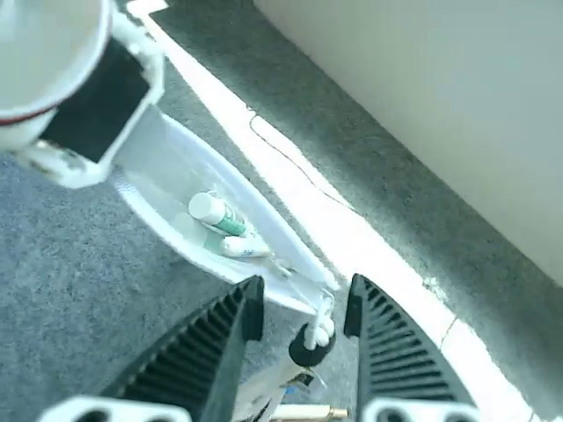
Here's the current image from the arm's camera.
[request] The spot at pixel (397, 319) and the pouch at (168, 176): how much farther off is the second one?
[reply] 6.5 cm
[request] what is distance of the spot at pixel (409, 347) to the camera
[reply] 9.3 cm
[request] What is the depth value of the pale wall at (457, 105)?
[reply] 42.9 cm
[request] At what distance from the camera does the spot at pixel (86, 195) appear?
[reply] 35.8 cm
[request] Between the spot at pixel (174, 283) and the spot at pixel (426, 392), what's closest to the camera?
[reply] the spot at pixel (426, 392)
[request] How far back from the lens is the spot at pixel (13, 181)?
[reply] 34.8 cm
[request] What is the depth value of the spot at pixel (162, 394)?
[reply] 7.9 cm
